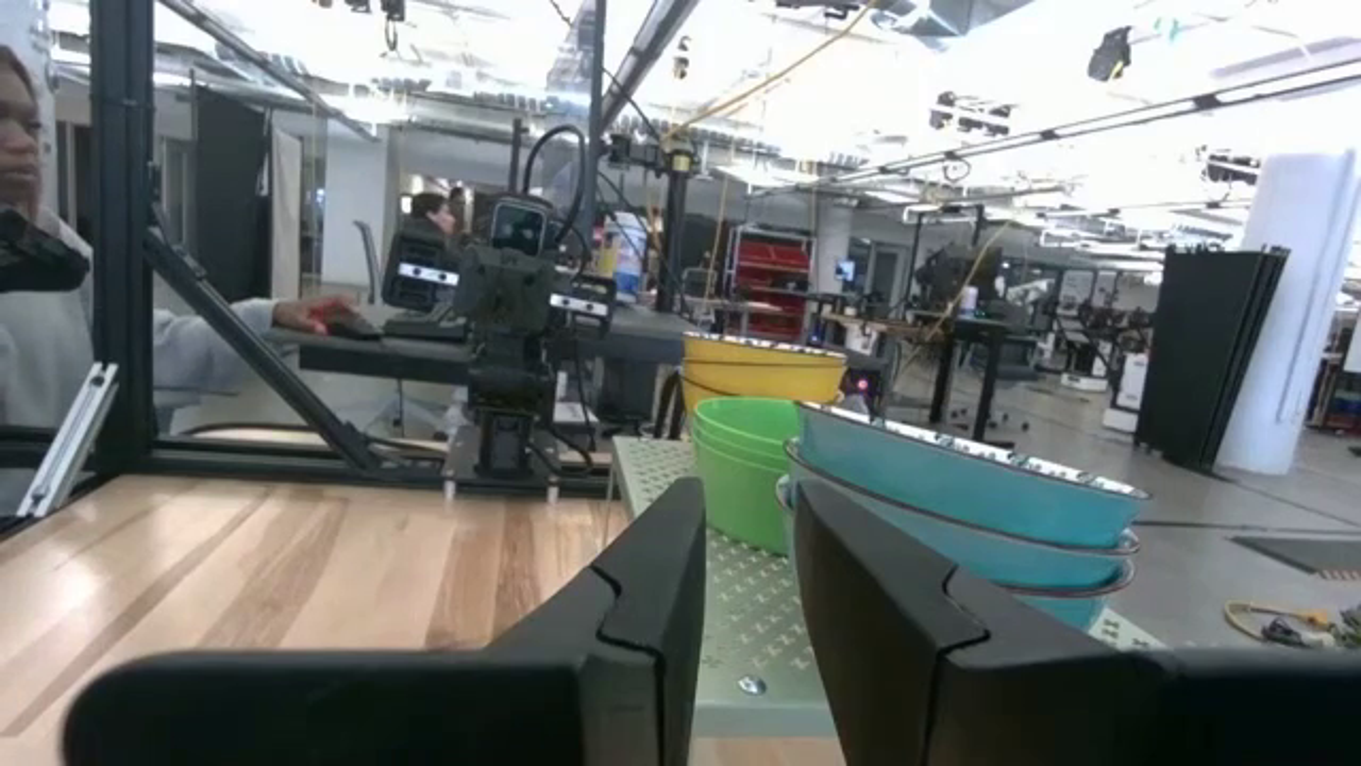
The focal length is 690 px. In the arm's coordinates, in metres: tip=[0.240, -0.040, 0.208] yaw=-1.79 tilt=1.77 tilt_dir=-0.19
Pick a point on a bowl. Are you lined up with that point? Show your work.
Bowl: pixel (1004, 490)
Where the gripper would land if lowered straight down: below the image
Error right in the image: about 0.090 m
Error up in the image: about 0.096 m
Image right, in the arm's axes = (cos(yaw), sin(yaw)) = (cos(-1.79), sin(-1.79)) = (-0.217, -0.976)
Image up, in the arm's axes = (-sin(yaw), cos(yaw)) = (0.976, -0.217)
Move = error right * image right + error up * image up = 0.090 * (-0.217, -0.976) + 0.096 * (0.976, -0.217) = (0.074, -0.109) m
New position = tip + move = (0.240, -0.040) + (0.074, -0.109) = (0.314, -0.149) m
Distance to move = sqrt(0.074^2 + (-0.109)^2) = 0.132 m
Lined up (within 0.02 m)? 0.132 >= 0.02, so no
